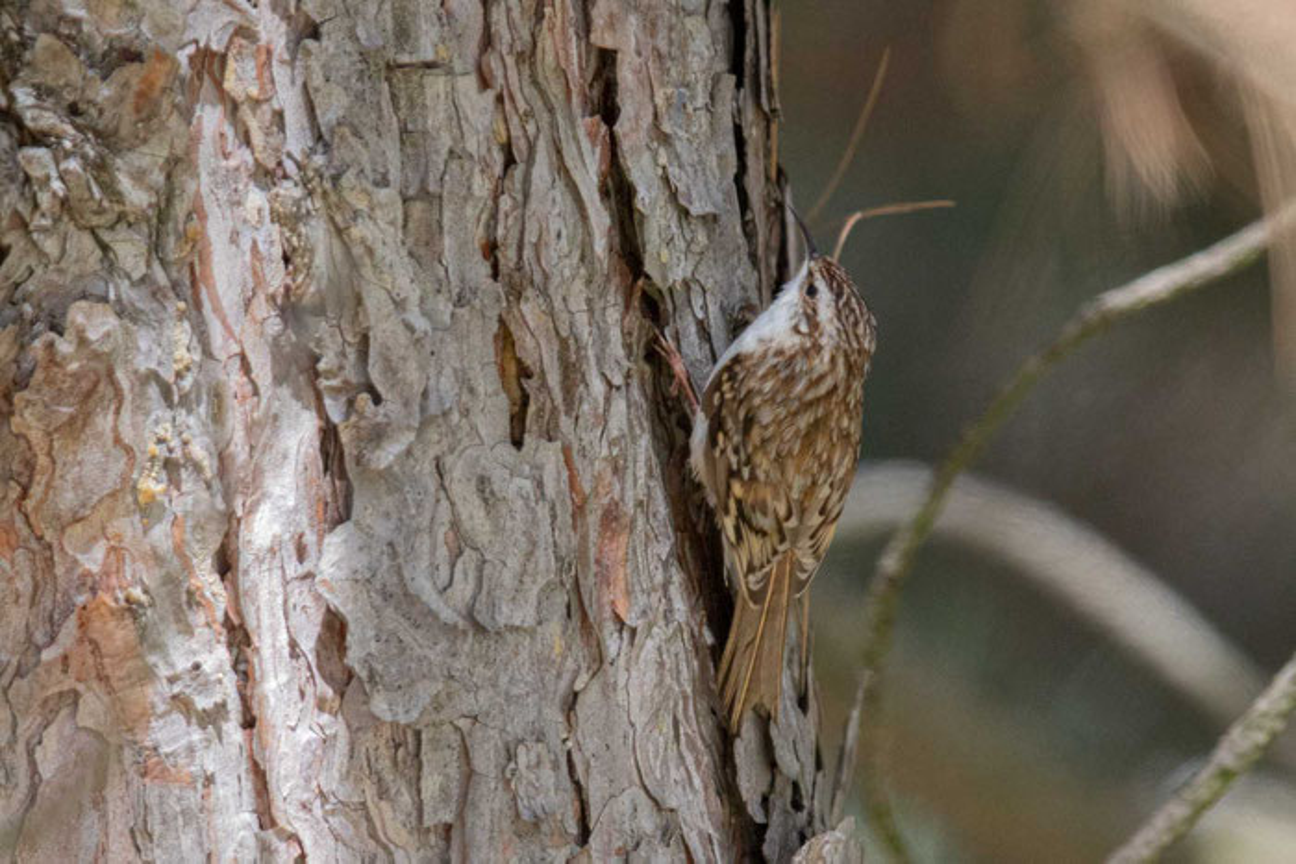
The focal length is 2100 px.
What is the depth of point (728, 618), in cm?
49.4
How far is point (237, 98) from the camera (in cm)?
40.5
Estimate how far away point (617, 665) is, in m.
0.443
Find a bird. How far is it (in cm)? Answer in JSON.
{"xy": [780, 463], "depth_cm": 55.5}
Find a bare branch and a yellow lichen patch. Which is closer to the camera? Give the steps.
Bare branch: pixel (1071, 578), depth ~ 61.8 cm
Yellow lichen patch: pixel (154, 469), depth ~ 40.0 cm
Comparison: 40.0 < 61.8
Closer to the camera: yellow lichen patch
